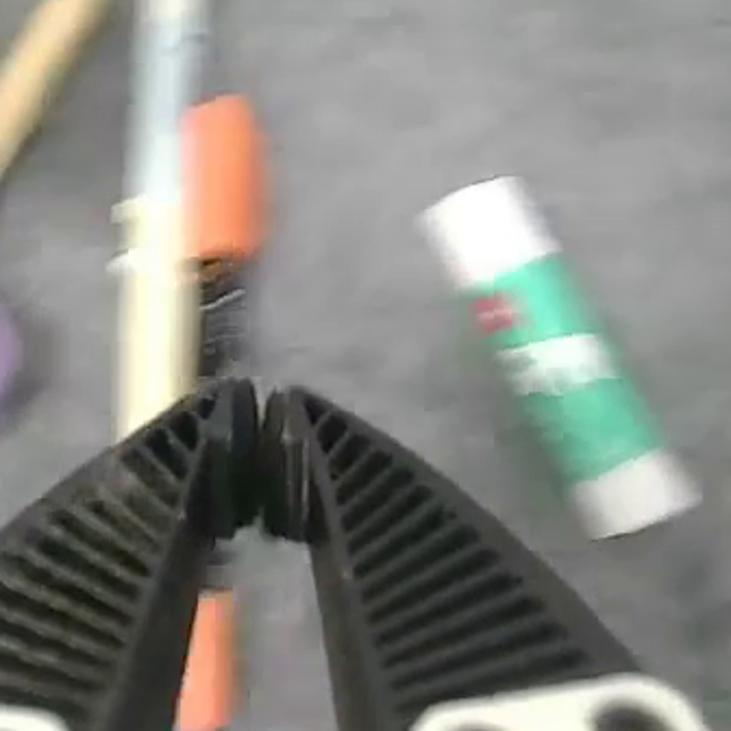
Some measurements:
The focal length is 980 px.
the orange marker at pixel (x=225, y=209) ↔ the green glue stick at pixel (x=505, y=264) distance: 2.7 inches
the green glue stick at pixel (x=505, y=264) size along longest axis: 3.5 inches
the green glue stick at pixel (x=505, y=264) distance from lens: 9.0 inches
